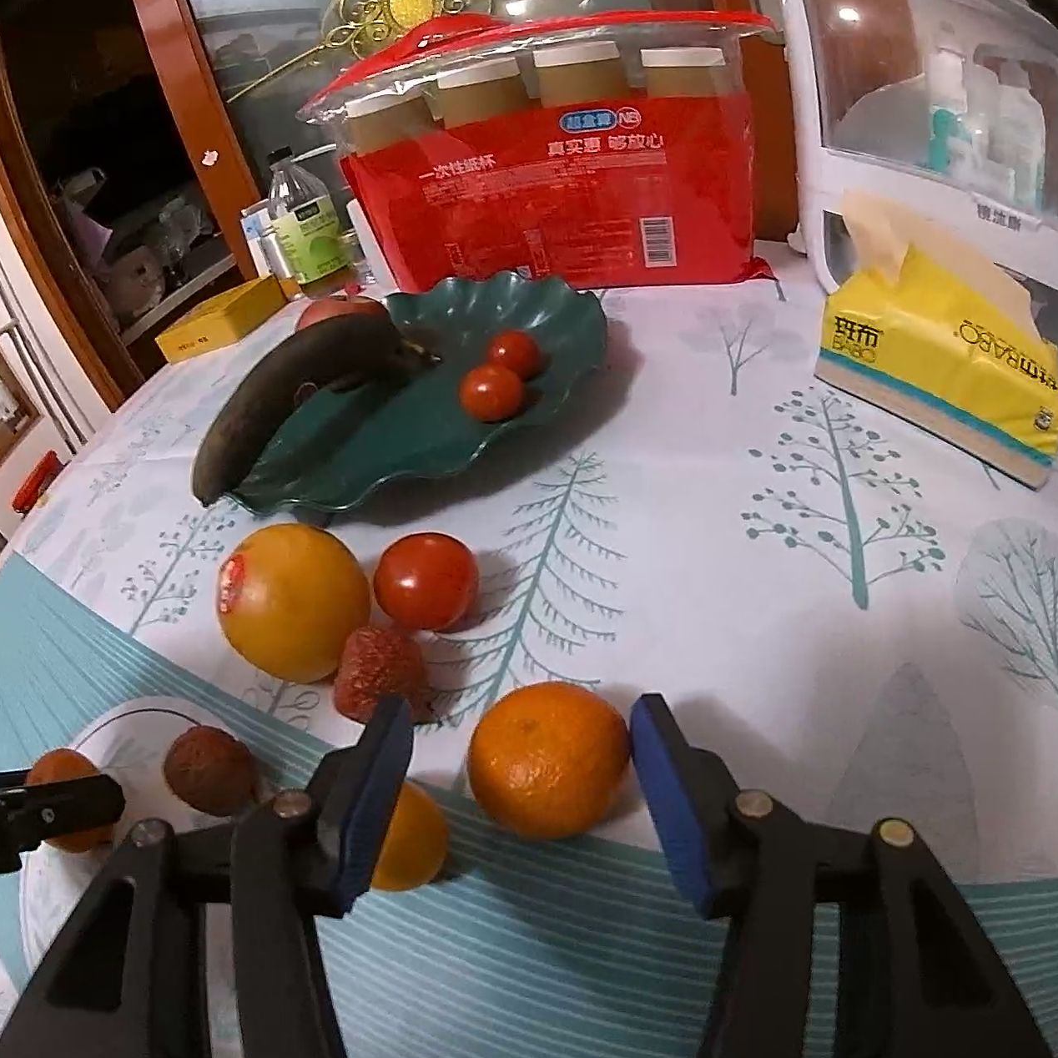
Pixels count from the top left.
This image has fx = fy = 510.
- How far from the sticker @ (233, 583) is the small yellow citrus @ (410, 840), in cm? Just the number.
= 9
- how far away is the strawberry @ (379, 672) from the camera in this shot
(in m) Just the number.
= 0.14
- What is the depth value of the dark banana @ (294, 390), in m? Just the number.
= 0.23
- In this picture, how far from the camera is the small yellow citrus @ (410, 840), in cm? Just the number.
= 11
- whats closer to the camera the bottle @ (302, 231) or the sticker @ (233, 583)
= sticker
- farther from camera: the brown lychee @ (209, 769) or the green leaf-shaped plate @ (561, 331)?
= green leaf-shaped plate
